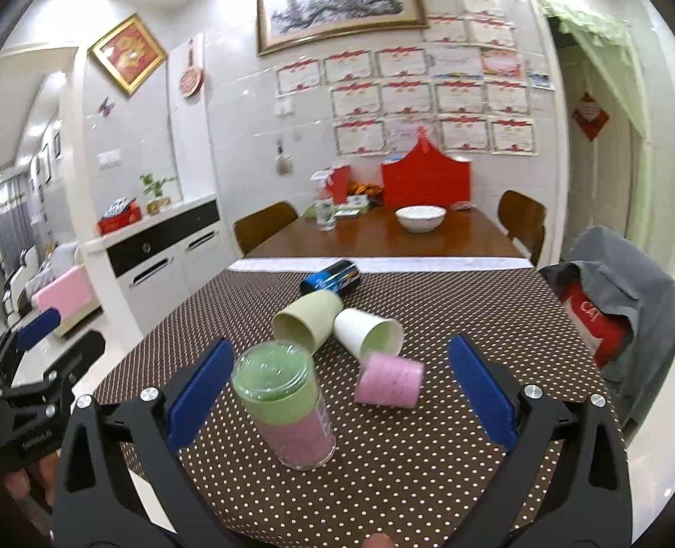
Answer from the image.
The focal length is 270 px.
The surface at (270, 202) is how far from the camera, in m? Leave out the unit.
1.566
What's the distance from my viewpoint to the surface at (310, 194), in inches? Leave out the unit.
58.3
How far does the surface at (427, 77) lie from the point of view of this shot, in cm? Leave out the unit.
103.4
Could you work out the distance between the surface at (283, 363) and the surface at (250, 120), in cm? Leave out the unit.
159.4
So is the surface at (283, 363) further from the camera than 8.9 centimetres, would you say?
yes
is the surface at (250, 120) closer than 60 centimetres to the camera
no
